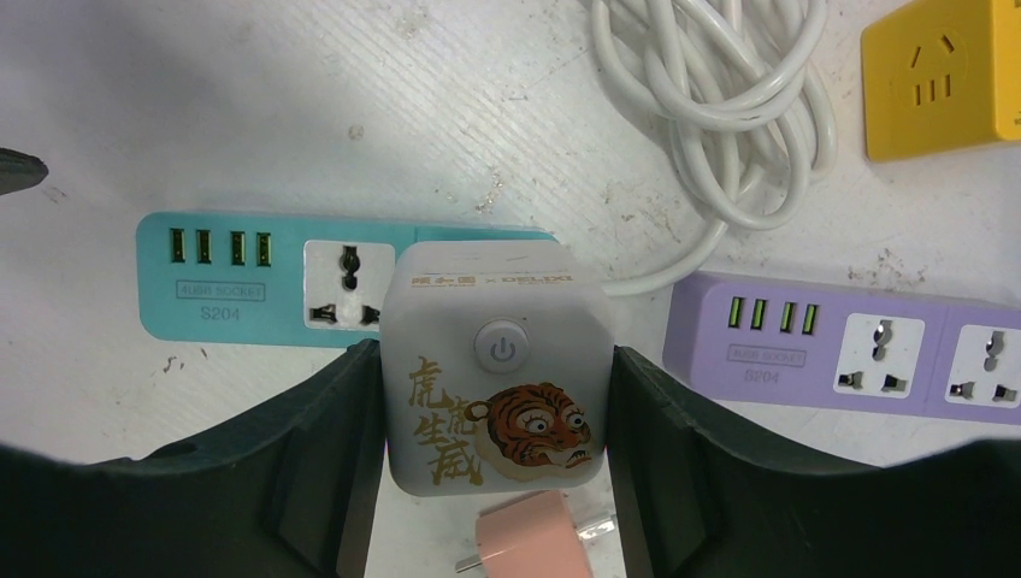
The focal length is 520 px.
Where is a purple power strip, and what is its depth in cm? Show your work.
Location: (767, 364)
Endpoints: (840, 408), (851, 288)
Size in pixels = sqrt((851 - 840)^2 + (408 - 288)^2) = 121 px
Actual size: about 5.0 cm
Distance = focal length * actual size / size in pixels = 520 * 5.0 / 121 = 21.5 cm
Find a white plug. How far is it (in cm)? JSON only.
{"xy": [494, 328], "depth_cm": 12.2}
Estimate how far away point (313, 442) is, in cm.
8.6
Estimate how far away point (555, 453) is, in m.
0.13
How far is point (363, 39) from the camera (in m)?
0.21
